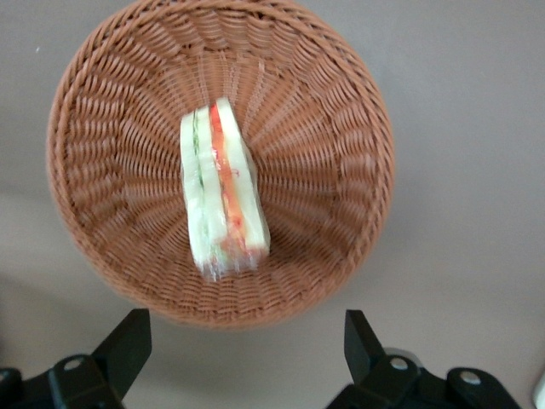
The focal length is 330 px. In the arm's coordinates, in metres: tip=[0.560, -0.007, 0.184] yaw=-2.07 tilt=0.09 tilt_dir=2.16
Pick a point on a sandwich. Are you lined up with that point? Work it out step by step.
Sandwich: at (220, 192)
Spot straight below the gripper: (259, 266)
Offset right in the image ≈ -0.028 m
Offset up in the image ≈ 0.044 m
Image right, in the arm's axes = (cos(yaw), sin(yaw)) = (cos(-2.07), sin(-2.07)) = (-0.479, -0.878)
Image up, in the arm's axes = (-sin(yaw), cos(yaw)) = (0.878, -0.479)
Move = offset right × image right + offset up × image up = -0.028 × (-0.479, -0.878) + 0.044 × (0.878, -0.479) = (0.052, 0.004) m
Target = tip + move = (0.560, -0.007) + (0.052, 0.004) = (0.612, -0.003) m
Distance to move = √(0.052² + 0.004²) = 0.052 m
Lined up (within 0.02 m)? 0.052 ≥ 0.02, so no
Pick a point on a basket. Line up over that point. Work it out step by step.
Basket: at (94, 171)
Spot straight below the gripper: (259, 266)
Offset right in the image ≈ -0.160 m
Offset up in the image ≈ 0.051 m
Image right, in the arm's axes = (cos(yaw), sin(yaw)) = (cos(-2.07), sin(-2.07)) = (-0.479, -0.878)
Image up, in the arm's axes = (-sin(yaw), cos(yaw)) = (0.878, -0.479)
Move = offset right × image right + offset up × image up = -0.160 × (-0.479, -0.878) + 0.051 × (0.878, -0.479) = (0.121, 0.116) m
Target = tip + move = (0.560, -0.007) + (0.121, 0.116) = (0.681, 0.109) m
Distance to move = √(0.121² + 0.116²) = 0.168 m
Lined up to begin with (within 0.02 m)? 0.168 ≥ 0.02, so no
